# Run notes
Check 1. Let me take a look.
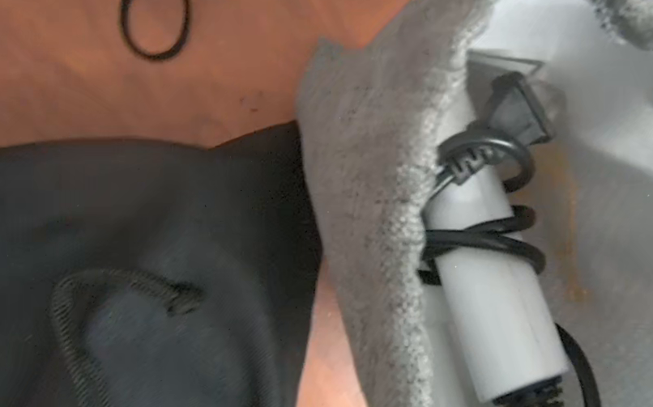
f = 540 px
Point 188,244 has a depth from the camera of 23.4 centimetres.
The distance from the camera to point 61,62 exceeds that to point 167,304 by 6.6 centimetres.
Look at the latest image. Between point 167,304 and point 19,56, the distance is 14.7 centimetres.
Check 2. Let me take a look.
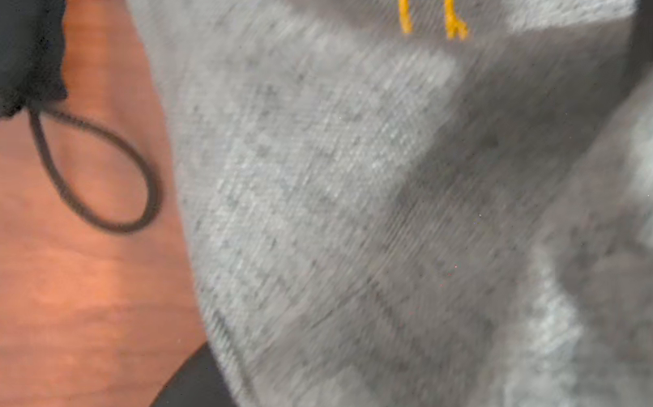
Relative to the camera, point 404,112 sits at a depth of 11.2 centimetres.
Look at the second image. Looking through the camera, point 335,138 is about 11.8 centimetres away.
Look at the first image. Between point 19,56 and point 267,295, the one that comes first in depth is point 267,295.
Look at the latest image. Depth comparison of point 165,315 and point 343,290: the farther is point 165,315.
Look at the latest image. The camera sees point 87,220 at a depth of 22.2 centimetres.
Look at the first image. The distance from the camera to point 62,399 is 23.5 centimetres.
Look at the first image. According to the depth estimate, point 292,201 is 25.3 centimetres from the camera.
